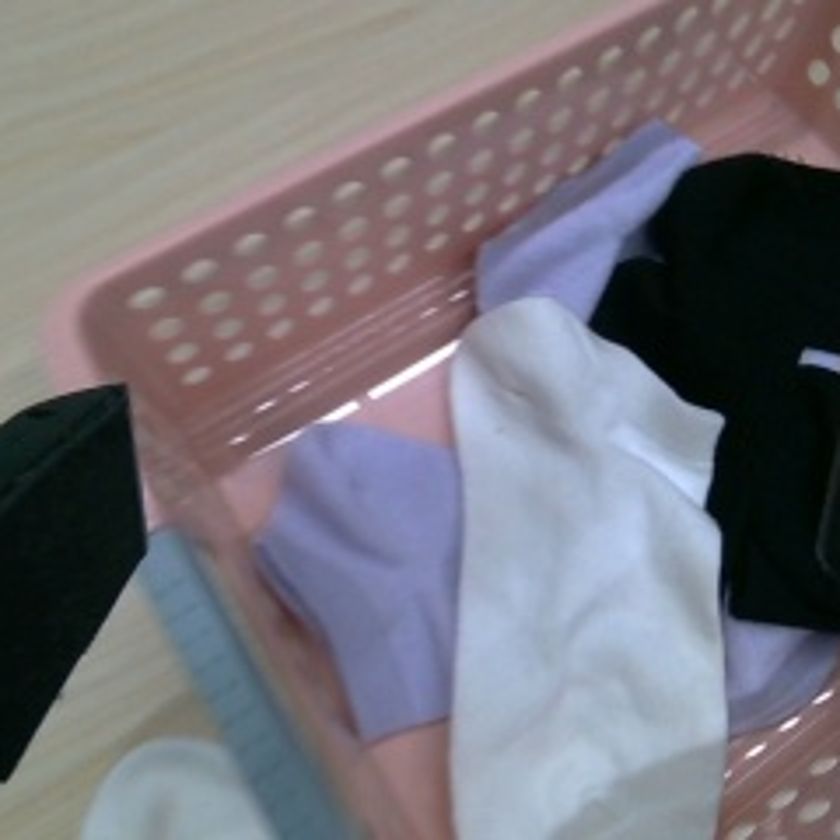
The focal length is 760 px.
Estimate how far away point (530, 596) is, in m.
0.226
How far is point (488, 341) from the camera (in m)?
0.244
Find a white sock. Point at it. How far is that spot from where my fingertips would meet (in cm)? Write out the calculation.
Where the fingertips would meet: pixel (498, 433), depth ≈ 11.2 cm
White sock: pixel (582, 579), depth ≈ 22.7 cm
Forward = object depth − fingertip depth = 22.7 − 11.2 = 11.5 cm
Right of the fingertips ≈ 3.5 cm
Down from the fingertips ≈ 4.5 cm
Straight-line distance = √(forward² + right² + down²) = √(11.5² + 3.5² + 4.5²) = 12.8 cm
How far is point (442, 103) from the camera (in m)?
0.203
